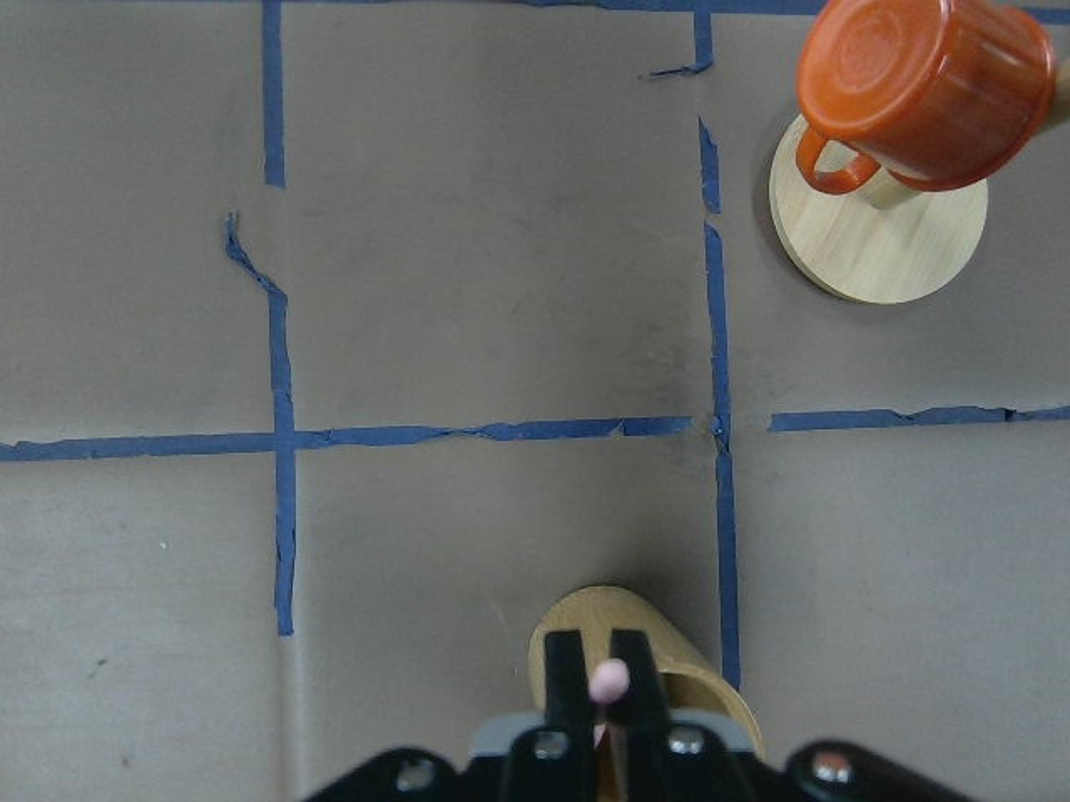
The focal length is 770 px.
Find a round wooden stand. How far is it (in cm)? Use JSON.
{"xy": [878, 233], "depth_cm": 42.9}
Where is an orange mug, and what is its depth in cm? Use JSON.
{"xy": [918, 84], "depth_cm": 27.5}
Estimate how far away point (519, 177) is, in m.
0.420
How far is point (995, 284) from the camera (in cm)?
45.0
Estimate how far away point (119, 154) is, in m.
0.397
